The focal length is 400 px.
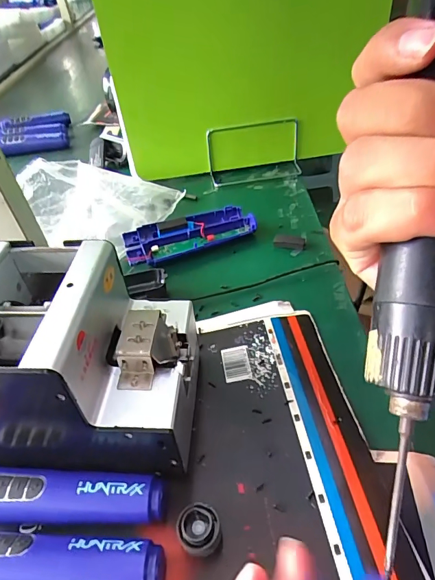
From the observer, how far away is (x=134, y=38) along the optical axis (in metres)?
0.393

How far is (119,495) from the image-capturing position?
27.9cm

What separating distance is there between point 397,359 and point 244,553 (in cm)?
21.3

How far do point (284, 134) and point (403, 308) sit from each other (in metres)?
0.591

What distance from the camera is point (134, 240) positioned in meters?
0.532

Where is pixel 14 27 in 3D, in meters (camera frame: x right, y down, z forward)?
(-0.674, -0.872, 1.313)

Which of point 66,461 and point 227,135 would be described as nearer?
point 66,461

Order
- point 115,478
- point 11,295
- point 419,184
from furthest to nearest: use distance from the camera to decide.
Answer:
point 11,295 → point 115,478 → point 419,184

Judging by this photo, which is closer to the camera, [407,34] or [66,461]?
[407,34]

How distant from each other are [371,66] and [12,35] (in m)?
1.601

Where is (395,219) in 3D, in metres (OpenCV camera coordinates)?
(0.061, -0.024, 0.135)

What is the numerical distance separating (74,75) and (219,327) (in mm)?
1670

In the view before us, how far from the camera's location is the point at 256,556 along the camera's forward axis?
271 millimetres

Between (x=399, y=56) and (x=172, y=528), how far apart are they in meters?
0.315

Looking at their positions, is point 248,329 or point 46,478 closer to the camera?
point 46,478

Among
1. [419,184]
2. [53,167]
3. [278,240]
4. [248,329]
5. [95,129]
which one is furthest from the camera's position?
[95,129]

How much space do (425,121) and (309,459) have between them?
0.264m

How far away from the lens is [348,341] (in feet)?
1.306

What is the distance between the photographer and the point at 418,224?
0.132 meters

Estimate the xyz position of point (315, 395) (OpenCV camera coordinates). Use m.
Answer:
(0.088, 0.094, 0.353)

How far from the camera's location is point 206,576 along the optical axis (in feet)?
0.875

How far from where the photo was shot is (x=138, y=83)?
0.470 m

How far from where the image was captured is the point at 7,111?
1.310 metres
